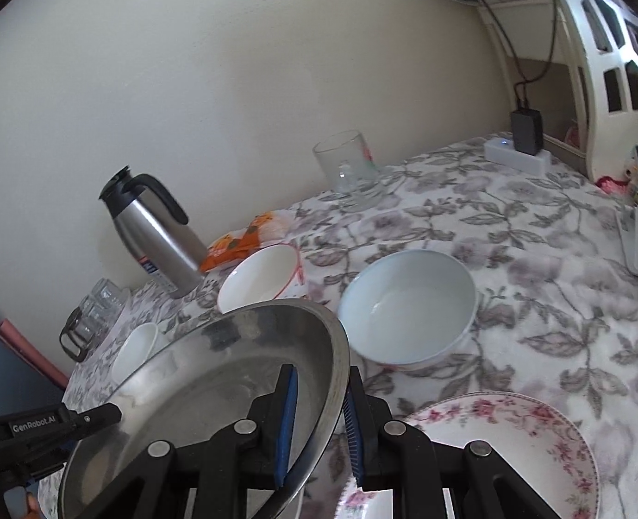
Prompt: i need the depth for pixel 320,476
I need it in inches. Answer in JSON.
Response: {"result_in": 7.0}

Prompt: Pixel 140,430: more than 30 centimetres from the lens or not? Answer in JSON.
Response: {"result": false}

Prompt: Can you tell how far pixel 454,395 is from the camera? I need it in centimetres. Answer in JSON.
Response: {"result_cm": 18.4}

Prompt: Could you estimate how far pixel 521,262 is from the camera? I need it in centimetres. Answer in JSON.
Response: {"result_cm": 23.7}

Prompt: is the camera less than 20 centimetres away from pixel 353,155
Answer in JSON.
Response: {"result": false}

